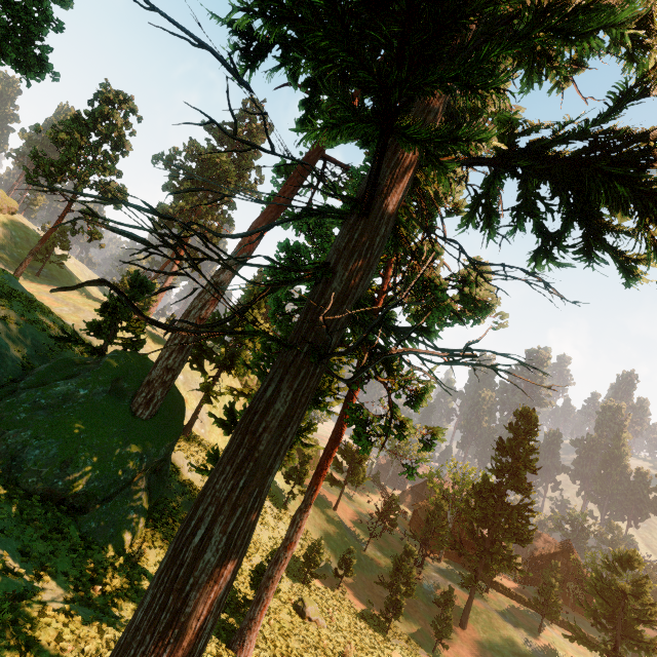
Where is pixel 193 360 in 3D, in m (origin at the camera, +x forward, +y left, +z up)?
(30.92, 12.71, -3.04)

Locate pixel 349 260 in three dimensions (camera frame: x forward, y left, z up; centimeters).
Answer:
(868, -56, 180)

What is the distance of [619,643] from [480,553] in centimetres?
1487

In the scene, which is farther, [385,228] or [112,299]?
[112,299]

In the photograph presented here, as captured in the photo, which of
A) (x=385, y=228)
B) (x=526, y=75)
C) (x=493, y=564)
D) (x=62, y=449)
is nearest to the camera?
(x=385, y=228)

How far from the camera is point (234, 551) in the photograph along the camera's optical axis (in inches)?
283

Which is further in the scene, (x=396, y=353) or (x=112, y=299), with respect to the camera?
(x=112, y=299)

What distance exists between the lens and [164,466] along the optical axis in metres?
19.9

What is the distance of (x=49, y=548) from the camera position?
1269 cm

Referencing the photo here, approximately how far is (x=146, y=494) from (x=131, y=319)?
11778 mm

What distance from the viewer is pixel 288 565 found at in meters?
27.5

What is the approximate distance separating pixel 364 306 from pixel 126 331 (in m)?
20.8

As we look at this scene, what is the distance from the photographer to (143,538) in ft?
54.6

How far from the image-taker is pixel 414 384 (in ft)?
46.4

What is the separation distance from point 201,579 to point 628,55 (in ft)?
58.2

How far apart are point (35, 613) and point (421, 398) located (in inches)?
557

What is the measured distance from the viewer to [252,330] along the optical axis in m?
7.18

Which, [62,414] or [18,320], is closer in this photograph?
[62,414]

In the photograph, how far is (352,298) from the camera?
8.68m

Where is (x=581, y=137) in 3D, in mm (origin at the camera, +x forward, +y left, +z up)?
(8234, -6343, 4799)

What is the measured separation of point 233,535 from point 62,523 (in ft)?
39.3

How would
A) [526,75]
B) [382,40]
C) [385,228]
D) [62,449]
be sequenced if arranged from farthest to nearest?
[62,449] → [526,75] → [385,228] → [382,40]

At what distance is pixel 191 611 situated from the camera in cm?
671
